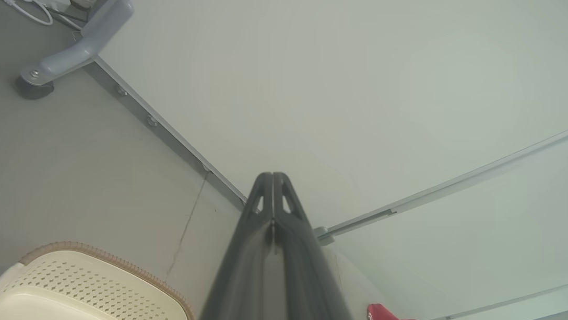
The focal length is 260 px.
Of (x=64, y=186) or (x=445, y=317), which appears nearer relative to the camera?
(x=64, y=186)

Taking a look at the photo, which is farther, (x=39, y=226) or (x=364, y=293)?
(x=364, y=293)

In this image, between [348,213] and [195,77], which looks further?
[348,213]

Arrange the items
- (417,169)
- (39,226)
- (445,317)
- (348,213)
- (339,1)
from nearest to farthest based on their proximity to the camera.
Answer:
(39,226)
(339,1)
(417,169)
(348,213)
(445,317)

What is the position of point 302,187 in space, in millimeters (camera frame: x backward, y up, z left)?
(-867, -91, -61)

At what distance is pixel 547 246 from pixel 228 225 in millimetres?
1219

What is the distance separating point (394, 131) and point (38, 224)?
0.802 meters

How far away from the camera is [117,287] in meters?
0.383

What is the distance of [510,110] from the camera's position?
65.5 centimetres

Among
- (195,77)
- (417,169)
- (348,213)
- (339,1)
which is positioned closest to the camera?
(339,1)

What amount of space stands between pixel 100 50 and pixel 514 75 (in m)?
0.980

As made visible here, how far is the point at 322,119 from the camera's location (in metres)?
0.688

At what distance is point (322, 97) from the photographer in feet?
2.115

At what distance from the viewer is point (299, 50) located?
1.852 ft

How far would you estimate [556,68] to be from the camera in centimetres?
57.1

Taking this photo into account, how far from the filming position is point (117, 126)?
62.2 centimetres

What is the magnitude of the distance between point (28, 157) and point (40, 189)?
0.063 metres

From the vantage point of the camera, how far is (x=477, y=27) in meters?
0.527

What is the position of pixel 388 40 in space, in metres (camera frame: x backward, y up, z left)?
(-0.549, 0.263, -0.229)

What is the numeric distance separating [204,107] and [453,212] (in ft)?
3.027

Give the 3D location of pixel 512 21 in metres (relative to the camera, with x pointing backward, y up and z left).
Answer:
(-0.515, 0.293, -0.487)

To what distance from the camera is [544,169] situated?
76.4cm

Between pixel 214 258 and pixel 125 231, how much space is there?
10.56 inches
